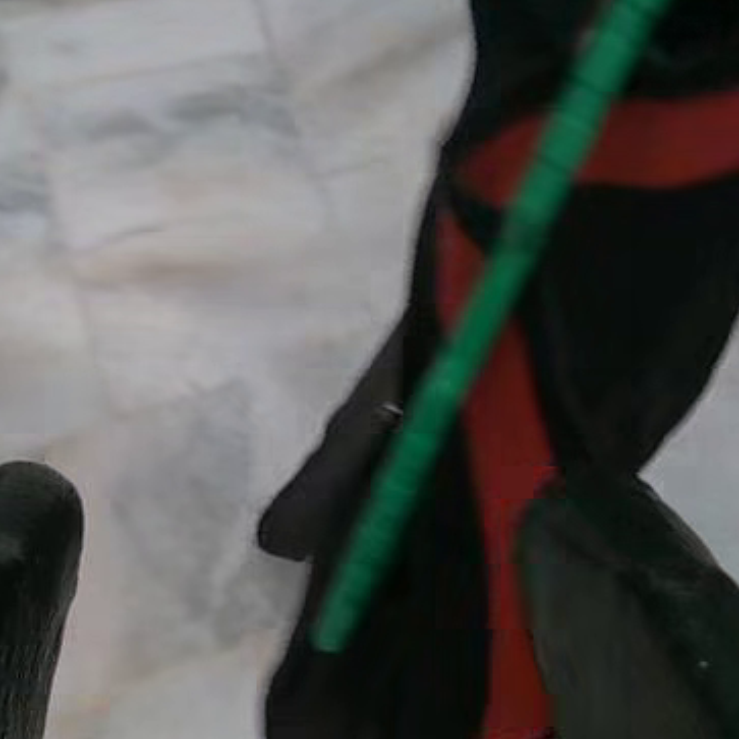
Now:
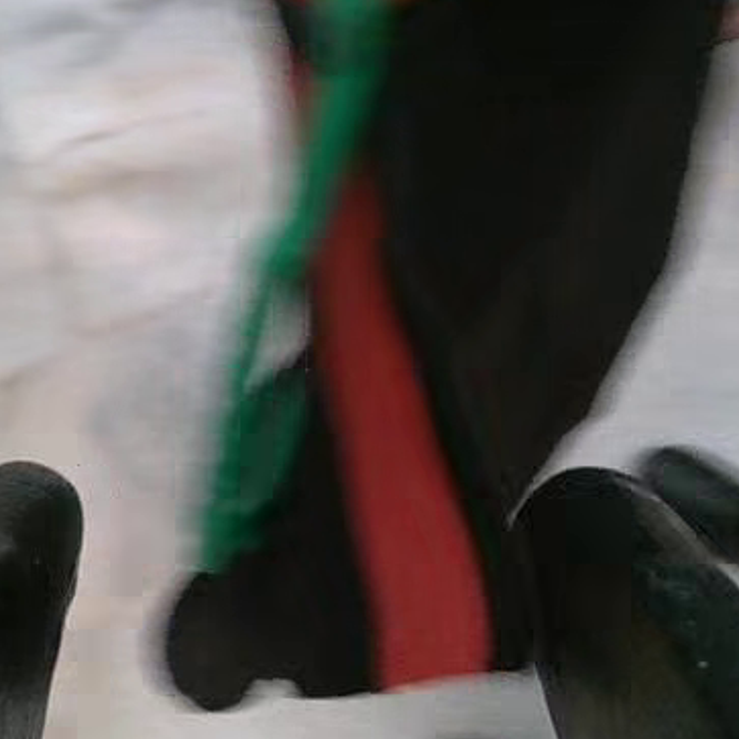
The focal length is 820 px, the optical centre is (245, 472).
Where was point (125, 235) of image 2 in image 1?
[160, 325]
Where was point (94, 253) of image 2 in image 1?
[129, 340]
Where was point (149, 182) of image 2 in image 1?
[188, 277]
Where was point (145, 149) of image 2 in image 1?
[187, 247]
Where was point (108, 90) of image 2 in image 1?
[157, 190]
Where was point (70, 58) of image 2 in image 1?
[124, 157]
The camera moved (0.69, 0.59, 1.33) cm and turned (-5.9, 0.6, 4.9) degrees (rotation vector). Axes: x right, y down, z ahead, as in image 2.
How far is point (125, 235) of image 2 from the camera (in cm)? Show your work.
Match in image 1: (160, 325)
Lens distortion: small
Without the rotation = (160, 325) rotated by (5.9, -0.6, -4.9) degrees = (133, 244)
Parallax in y = 244 - 235 = 9 px, too small to triangulate
Estimated depth ≈ 78.0 cm
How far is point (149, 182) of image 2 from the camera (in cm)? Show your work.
Match in image 1: (188, 277)
Lens distortion: small
Without the rotation = (188, 277) rotated by (5.9, -0.6, -4.9) degrees = (157, 191)
Parallax in y = 191 - 182 = 9 px, too small to triangulate
Estimated depth ≈ 78.5 cm
